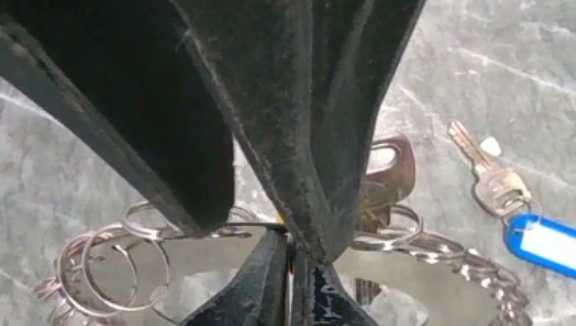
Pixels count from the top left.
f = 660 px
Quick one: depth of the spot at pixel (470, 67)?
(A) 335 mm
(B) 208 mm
(A)
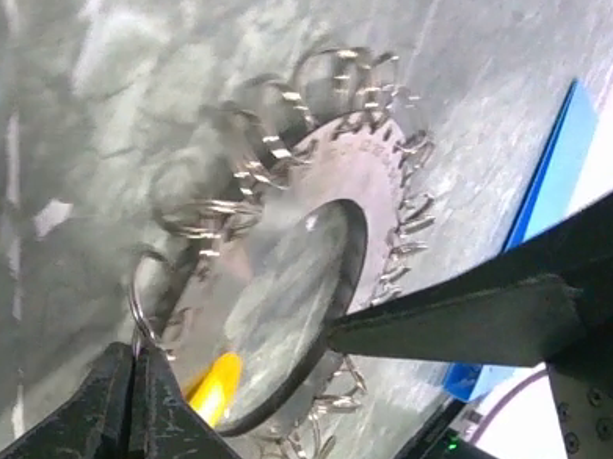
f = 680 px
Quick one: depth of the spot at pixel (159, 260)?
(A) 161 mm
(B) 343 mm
(A)
